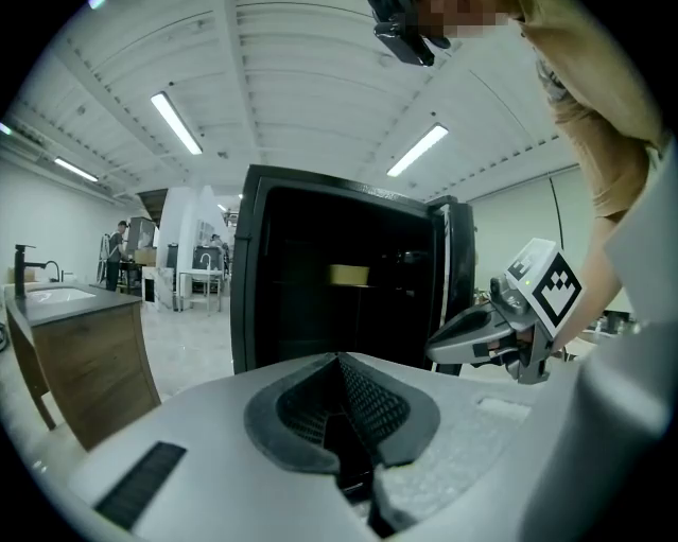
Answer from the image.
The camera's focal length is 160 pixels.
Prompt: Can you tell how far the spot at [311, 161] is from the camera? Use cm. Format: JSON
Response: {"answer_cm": 271.0}

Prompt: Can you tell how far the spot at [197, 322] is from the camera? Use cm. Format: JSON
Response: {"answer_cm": 203.6}

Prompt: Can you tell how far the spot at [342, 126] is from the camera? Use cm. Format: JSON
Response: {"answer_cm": 184.7}

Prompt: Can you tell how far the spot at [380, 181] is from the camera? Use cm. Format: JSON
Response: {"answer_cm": 329.1}

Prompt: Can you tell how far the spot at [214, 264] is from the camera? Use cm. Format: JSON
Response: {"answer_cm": 301.2}

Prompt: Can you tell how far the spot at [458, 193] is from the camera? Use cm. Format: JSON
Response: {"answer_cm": 290.7}

